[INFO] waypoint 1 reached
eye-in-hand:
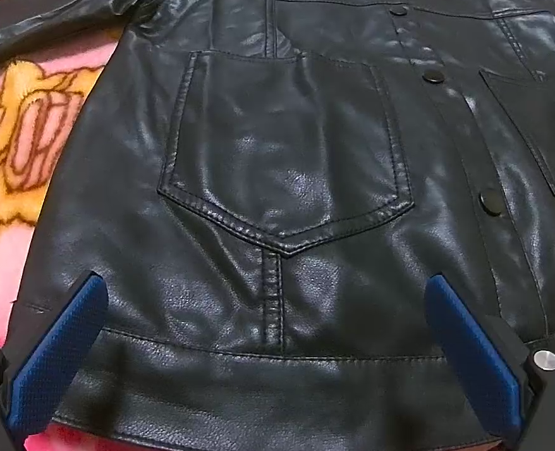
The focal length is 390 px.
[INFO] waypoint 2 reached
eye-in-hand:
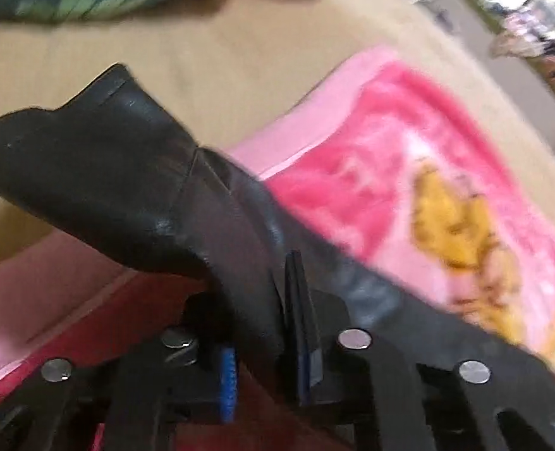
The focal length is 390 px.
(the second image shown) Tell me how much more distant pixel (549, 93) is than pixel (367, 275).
75.2 in
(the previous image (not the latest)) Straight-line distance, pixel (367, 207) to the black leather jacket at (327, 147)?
1.6 in
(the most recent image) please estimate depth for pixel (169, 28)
13.4 in
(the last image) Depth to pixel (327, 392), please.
2.9 in
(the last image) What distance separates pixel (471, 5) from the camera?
83.5 in
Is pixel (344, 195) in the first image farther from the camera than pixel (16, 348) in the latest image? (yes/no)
Yes
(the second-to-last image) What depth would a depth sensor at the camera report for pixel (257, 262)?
6.7 in
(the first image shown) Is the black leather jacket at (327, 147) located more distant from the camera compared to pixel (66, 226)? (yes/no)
Yes
